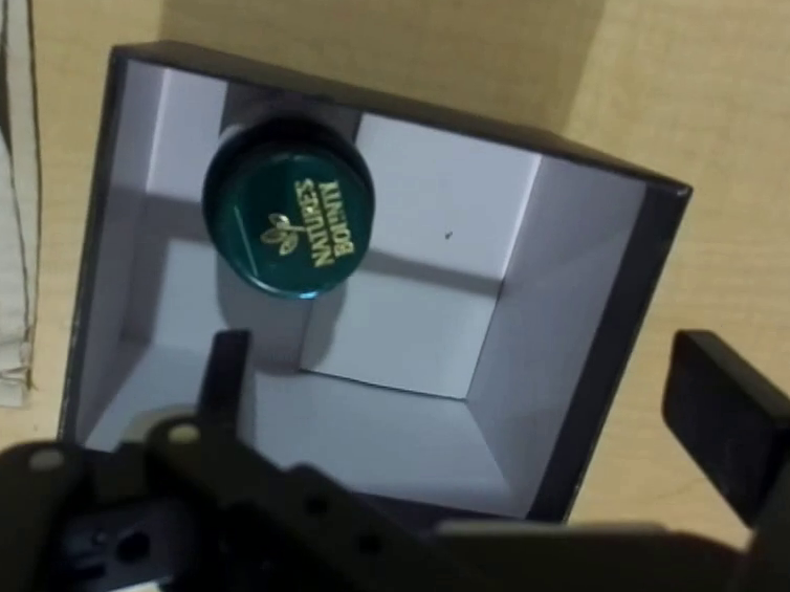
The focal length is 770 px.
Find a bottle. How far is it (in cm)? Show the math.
Position in the image: (288, 189)
Edges: (209, 165), (368, 245)
Apparent size = √((368 - 209)² + (245 - 165)²) = 178 px
True size ≈ 4.7 cm
Distance from the camera = focal length · true size / apparent size = 770 · 4.7 / 178 = 20.3 cm
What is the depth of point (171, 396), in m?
0.30
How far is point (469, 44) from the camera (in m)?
0.29
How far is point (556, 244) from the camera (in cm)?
27.5
